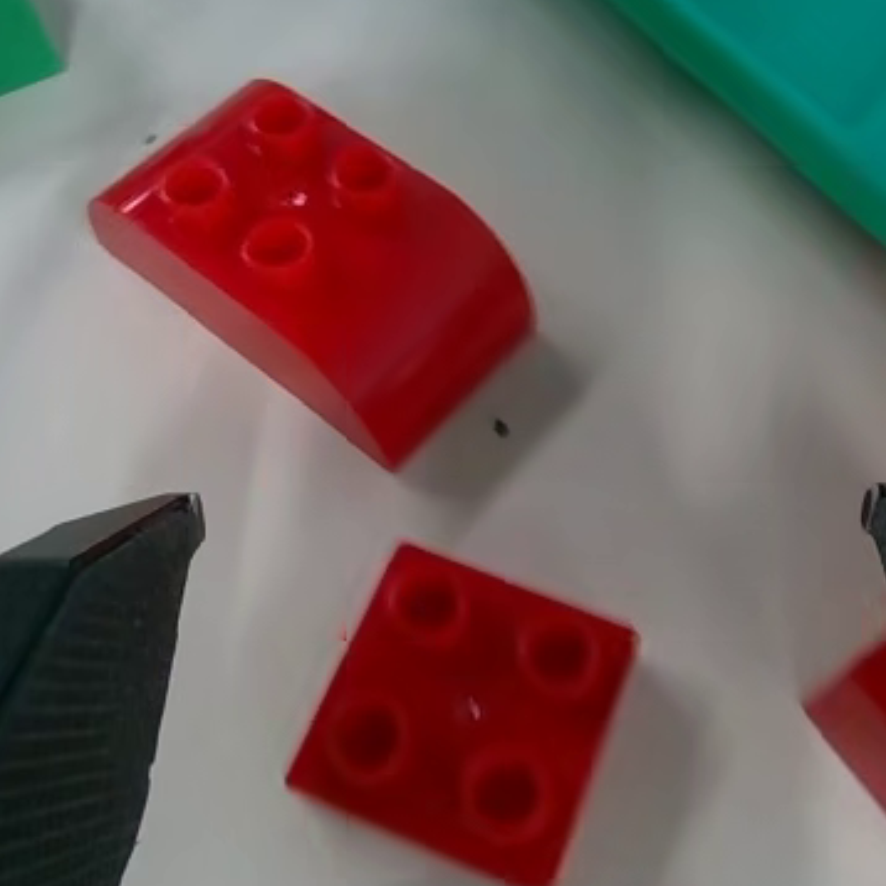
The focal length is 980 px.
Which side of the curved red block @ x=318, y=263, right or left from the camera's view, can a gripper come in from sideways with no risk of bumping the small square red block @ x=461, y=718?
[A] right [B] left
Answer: B
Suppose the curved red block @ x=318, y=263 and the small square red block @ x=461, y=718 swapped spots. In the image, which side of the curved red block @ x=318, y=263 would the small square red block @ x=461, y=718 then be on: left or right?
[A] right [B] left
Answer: B
